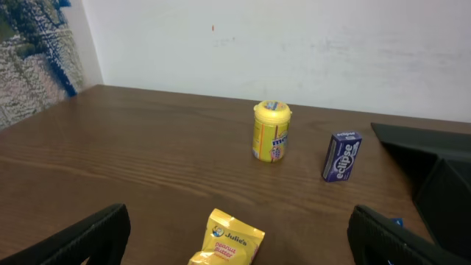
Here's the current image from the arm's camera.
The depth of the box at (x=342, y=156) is 33.5 centimetres.
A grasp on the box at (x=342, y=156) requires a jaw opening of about 4.0 centimetres.
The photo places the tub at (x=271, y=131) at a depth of 36.1 centimetres.
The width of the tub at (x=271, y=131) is 5.4 centimetres.
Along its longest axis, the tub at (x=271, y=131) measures 9.9 centimetres.
